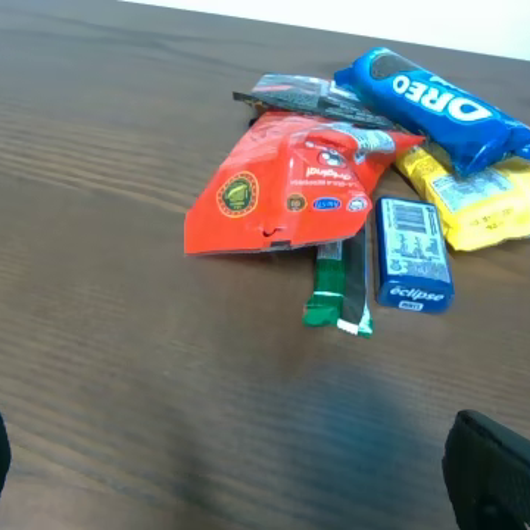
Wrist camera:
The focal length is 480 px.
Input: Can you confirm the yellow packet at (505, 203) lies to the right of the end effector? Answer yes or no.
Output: yes
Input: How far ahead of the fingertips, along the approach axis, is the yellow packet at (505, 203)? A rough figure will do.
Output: 21 centimetres
